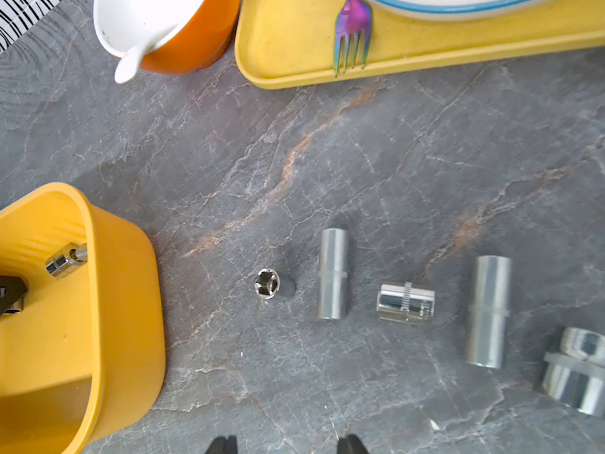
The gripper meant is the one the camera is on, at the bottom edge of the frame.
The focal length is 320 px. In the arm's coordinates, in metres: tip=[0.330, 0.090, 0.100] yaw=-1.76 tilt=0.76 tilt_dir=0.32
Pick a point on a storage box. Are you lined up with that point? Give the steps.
Storage box: at (128, 331)
Where the gripper would land, going straight down: (356, 398)
Offset right in the picture: about -0.129 m
Offset up in the picture: about 0.033 m
Picture right, in the arm's axes = (cos(yaw), sin(yaw)) = (cos(-1.76), sin(-1.76)) = (-0.188, -0.982)
Picture up, in the arm's axes = (-sin(yaw), cos(yaw)) = (0.982, -0.188)
Move = offset right * picture right + offset up * picture up = -0.129 * (-0.188, -0.982) + 0.033 * (0.982, -0.188) = (0.057, 0.120) m
New position = tip + move = (0.330, 0.090) + (0.057, 0.120) = (0.387, 0.210) m
Length of the move = sqrt(0.057^2 + 0.120^2) = 0.133 m
Lined up (within 0.02 m)? 0.133 >= 0.02, so no
